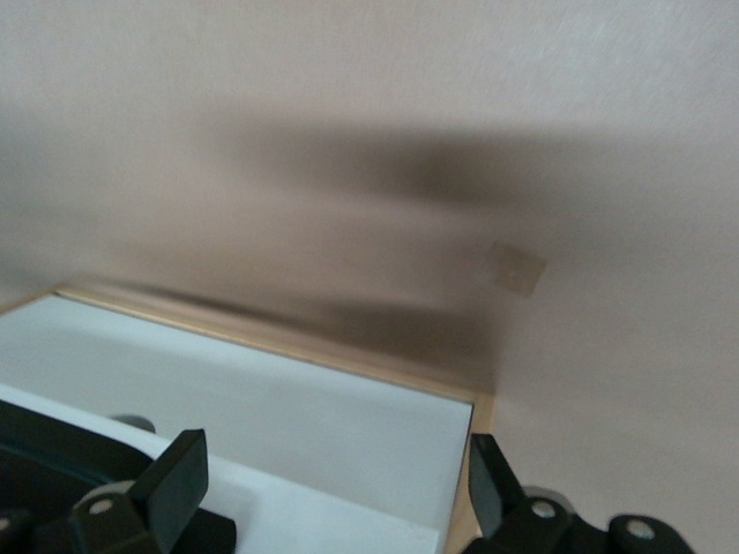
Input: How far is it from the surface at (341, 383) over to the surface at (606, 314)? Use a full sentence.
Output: A string stretched from the surface at (341, 383) to the surface at (606, 314) would measure 5.8 in.
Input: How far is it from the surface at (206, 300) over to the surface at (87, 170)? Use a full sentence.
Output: A string stretched from the surface at (206, 300) to the surface at (87, 170) would measure 4.6 in.
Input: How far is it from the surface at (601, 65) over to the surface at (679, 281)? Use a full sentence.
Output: A string stretched from the surface at (601, 65) to the surface at (679, 281) would measure 4.2 in.
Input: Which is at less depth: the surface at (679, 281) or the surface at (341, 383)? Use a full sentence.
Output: Out of the surface at (679, 281) and the surface at (341, 383), closest to the camera is the surface at (679, 281).
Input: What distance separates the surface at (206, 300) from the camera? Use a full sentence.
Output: The surface at (206, 300) has a depth from the camera of 12.1 in.
